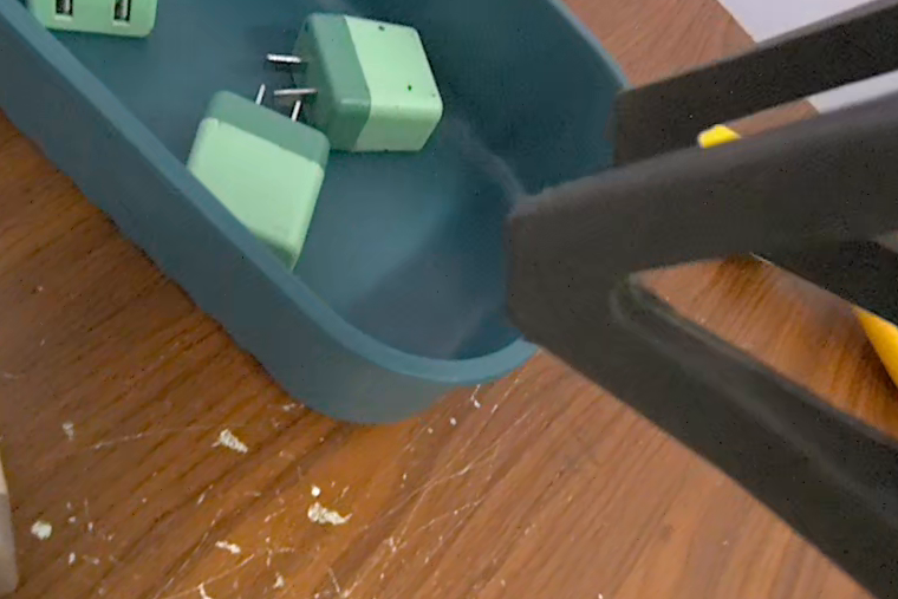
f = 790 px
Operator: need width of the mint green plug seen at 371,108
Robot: 48 millimeters
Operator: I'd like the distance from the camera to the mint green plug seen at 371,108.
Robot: 284 millimeters
